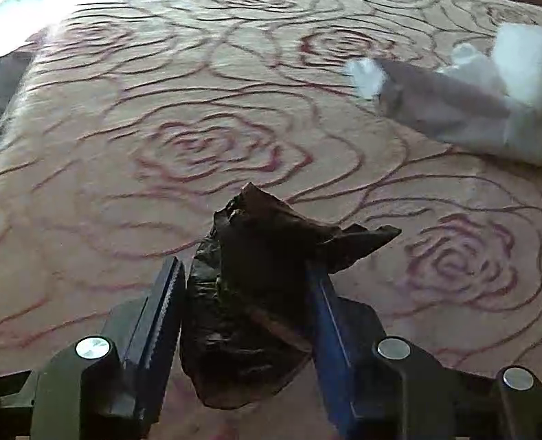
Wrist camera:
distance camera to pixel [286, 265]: 11.6 cm
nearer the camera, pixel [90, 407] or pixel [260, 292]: Pixel [90, 407]
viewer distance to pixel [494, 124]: 19.4 cm
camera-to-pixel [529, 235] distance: 17.9 cm
